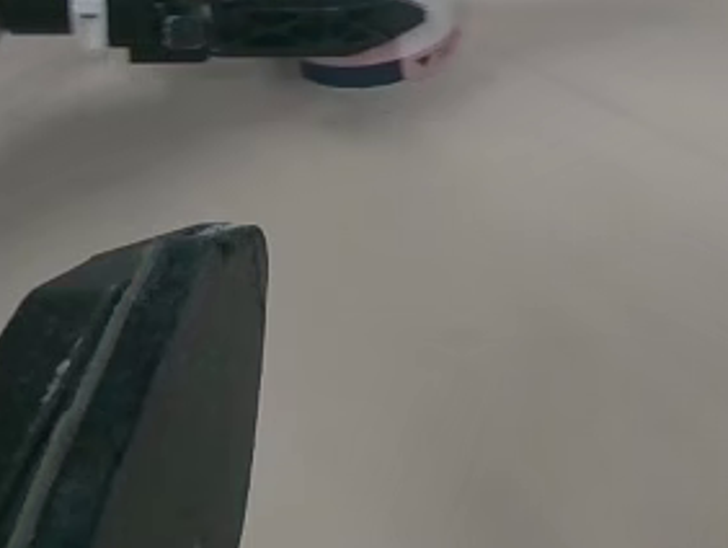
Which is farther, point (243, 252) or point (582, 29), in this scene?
point (582, 29)

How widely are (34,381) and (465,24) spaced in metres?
0.35

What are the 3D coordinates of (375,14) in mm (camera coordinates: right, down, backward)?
(4, -90, -346)

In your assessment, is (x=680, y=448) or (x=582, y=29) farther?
(x=582, y=29)

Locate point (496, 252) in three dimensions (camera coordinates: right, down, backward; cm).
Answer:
(3.7, -0.6, -28.3)

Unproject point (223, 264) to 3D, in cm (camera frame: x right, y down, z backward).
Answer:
(-1.1, -0.1, -8.6)

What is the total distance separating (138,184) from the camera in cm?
33.7

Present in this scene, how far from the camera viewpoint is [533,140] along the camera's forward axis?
1.064 ft

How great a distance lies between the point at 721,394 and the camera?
22.7cm

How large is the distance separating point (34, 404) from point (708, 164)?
0.877 ft

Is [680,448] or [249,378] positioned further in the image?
[680,448]

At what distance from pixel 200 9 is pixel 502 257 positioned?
0.13 metres

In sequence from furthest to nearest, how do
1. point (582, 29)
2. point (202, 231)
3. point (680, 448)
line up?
point (582, 29) > point (680, 448) > point (202, 231)

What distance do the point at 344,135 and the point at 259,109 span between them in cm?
3.8

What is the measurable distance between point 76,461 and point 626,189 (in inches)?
10.00

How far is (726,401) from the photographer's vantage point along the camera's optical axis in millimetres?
224

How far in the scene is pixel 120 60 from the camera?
0.41 m

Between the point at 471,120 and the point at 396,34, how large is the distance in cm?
4.3

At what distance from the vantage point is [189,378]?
7.7 cm

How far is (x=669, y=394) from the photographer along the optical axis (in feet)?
0.75

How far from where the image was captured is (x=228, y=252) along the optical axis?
0.09 metres

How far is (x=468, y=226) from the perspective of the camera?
0.966ft

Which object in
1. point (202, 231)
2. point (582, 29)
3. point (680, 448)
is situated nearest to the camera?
point (202, 231)
